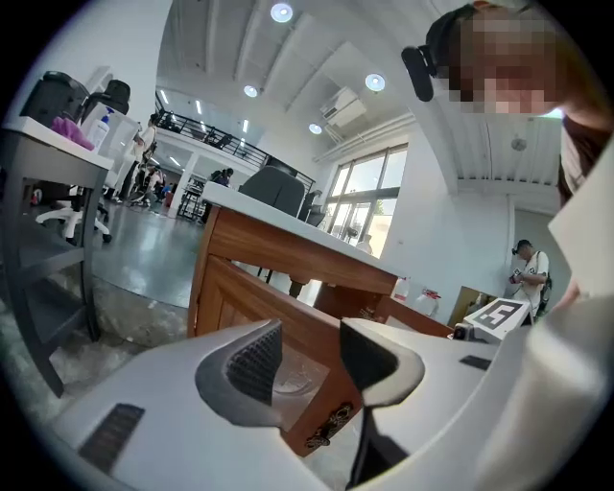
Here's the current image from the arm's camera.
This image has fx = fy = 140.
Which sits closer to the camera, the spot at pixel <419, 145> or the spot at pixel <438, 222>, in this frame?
the spot at pixel <438, 222>

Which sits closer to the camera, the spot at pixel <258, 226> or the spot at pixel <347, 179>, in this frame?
the spot at pixel <258, 226>

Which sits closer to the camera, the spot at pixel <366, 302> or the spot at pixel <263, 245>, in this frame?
the spot at pixel <263, 245>

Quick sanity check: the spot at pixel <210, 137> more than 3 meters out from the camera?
yes

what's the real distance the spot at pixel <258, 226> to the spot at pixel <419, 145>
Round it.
4.6 meters

